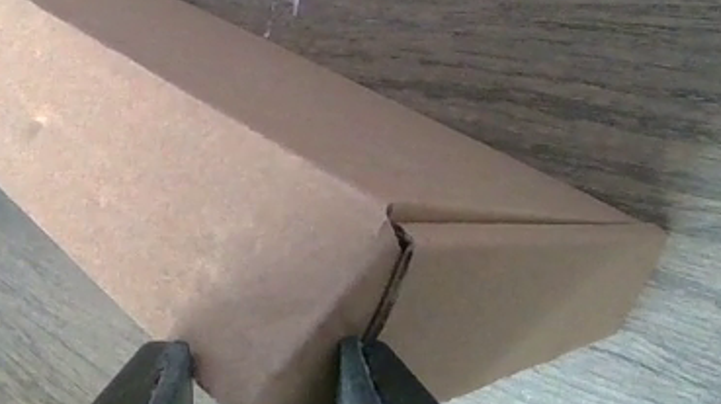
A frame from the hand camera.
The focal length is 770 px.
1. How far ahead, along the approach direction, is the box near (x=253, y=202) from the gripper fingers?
1.5 cm.
